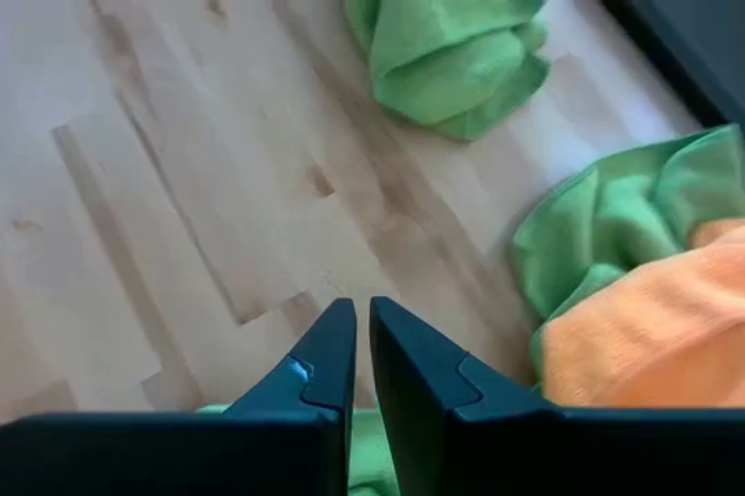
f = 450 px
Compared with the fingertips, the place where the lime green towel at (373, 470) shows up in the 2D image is lower.
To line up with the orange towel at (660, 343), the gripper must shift right.
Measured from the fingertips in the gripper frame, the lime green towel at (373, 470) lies 10 mm to the right, 110 mm down and 57 mm forward.
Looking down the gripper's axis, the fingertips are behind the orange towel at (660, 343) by 78 mm.
